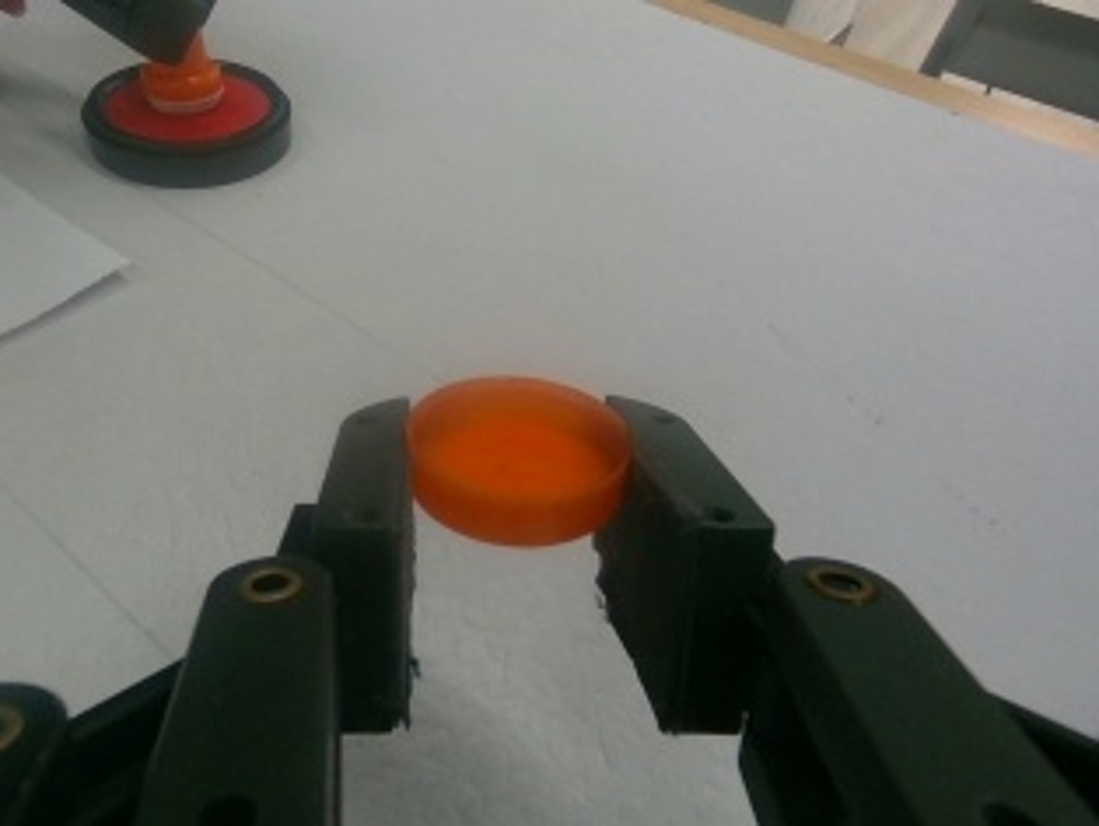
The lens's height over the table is 0.138 m.
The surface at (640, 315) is 0.000 m above the table.
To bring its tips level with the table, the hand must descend 0.051 m.
